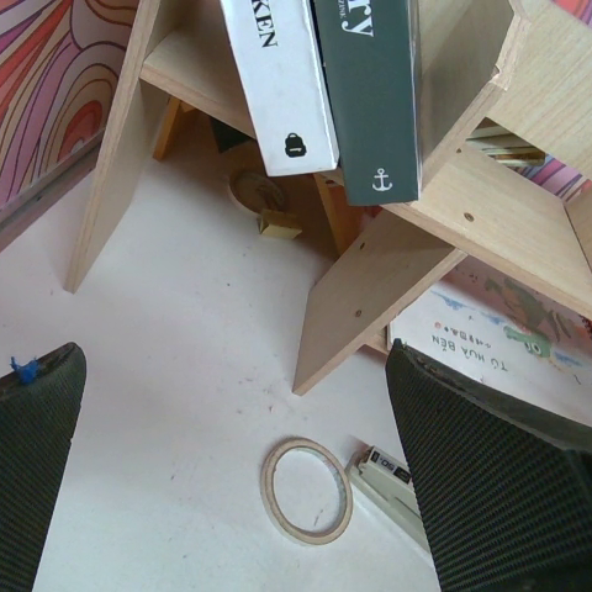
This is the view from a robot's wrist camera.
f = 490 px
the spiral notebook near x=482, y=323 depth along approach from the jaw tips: 20 cm
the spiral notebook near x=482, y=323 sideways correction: 24 cm to the right
